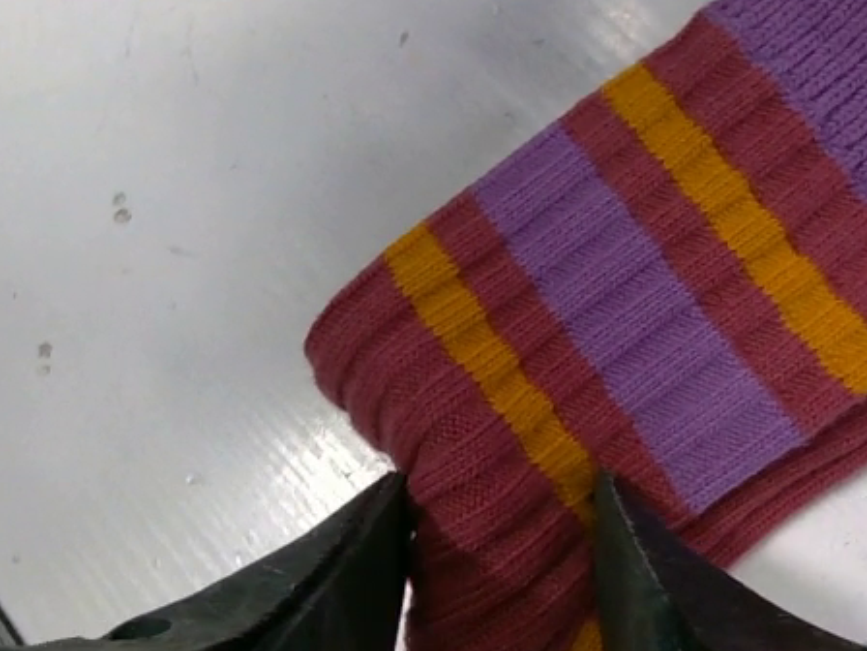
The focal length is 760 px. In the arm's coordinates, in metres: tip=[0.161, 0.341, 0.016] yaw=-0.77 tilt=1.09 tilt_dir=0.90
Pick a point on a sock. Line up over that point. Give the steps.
Sock: at (796, 196)
Where the gripper would land: (499, 495)
Offset right in the picture ≈ 0.057 m
Offset up in the picture ≈ 0.050 m
Picture right, in the arm's axes = (cos(yaw), sin(yaw)) = (cos(-0.77), sin(-0.77)) = (0.718, -0.696)
Picture up, in the arm's axes = (-sin(yaw), cos(yaw)) = (0.696, 0.718)
Move = offset right × picture right + offset up × picture up = 0.057 × (0.718, -0.696) + 0.050 × (0.696, 0.718) = (0.076, -0.004) m
Goal = tip + move = (0.161, 0.341) + (0.076, -0.004) = (0.237, 0.337) m
Length of the move = √(0.076² + (-0.004)²) = 0.076 m
Already lined up (within 0.02 m)? 0.076 ≥ 0.02, so no
